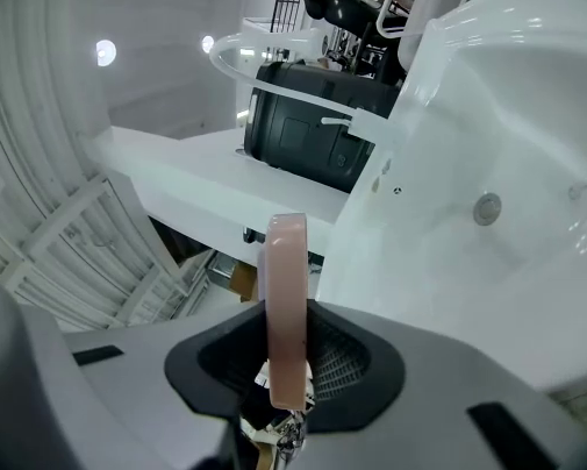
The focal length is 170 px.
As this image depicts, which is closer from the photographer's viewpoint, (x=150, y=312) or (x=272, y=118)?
(x=272, y=118)

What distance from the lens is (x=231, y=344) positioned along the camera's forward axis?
0.234ft

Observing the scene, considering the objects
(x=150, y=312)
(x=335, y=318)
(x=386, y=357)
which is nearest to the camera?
(x=386, y=357)

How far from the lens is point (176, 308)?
134.96 inches

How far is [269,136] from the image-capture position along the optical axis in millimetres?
785

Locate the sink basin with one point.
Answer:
(524, 152)

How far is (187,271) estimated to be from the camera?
3.21 meters

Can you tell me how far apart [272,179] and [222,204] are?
25.8 cm

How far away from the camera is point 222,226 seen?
1584 millimetres

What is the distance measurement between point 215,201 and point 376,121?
0.72 metres

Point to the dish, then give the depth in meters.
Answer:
(286, 305), 0.095 meters

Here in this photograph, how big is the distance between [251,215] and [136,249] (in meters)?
2.43

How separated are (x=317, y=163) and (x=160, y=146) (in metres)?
0.90

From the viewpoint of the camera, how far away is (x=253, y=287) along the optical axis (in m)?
1.65

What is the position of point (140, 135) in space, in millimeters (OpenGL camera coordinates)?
(-1037, 642, -832)

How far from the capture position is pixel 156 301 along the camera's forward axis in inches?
109.31

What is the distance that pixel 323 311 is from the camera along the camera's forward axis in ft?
0.30

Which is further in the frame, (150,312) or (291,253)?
(150,312)

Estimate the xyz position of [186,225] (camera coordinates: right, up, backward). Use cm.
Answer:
(-111.3, 8.6, -165.8)
